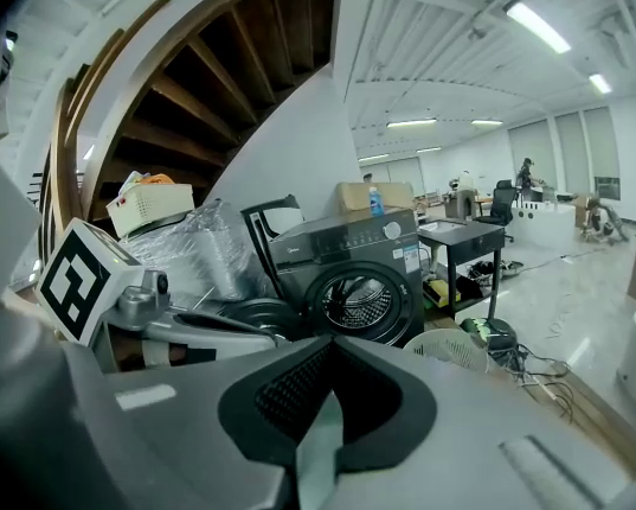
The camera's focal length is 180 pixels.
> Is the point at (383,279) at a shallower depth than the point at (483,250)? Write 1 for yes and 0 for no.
1
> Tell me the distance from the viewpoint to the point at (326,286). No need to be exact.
70 centimeters
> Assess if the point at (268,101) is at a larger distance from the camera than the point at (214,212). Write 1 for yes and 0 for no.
1
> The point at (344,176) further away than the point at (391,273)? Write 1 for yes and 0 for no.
1
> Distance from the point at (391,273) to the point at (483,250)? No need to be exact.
78 centimeters
